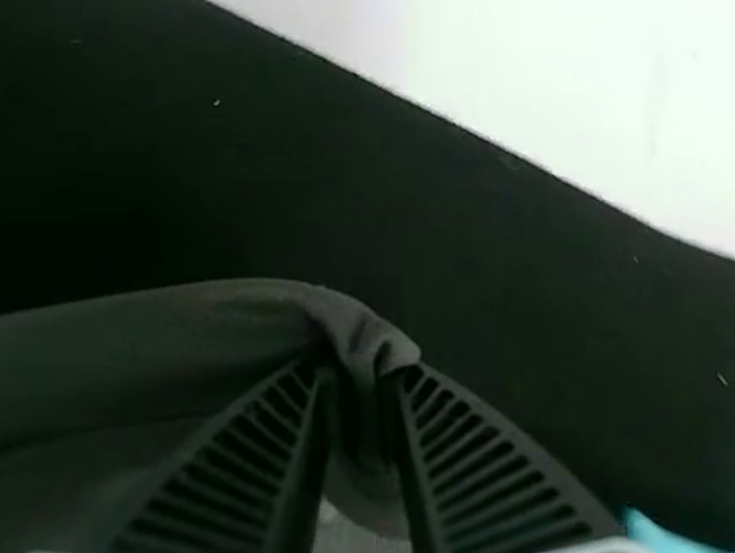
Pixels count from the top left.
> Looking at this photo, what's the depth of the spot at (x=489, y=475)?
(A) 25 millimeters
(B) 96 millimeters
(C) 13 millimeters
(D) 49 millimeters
(B)
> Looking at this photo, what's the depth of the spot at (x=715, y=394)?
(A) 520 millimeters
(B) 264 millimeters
(B)
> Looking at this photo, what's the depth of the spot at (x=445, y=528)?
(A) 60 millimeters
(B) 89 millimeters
(B)
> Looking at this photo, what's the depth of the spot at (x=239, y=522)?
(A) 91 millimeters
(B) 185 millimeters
(A)
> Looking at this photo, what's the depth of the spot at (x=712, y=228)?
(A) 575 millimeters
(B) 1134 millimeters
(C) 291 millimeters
(C)
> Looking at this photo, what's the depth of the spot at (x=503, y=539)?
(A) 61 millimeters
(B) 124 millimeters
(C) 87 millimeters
(C)
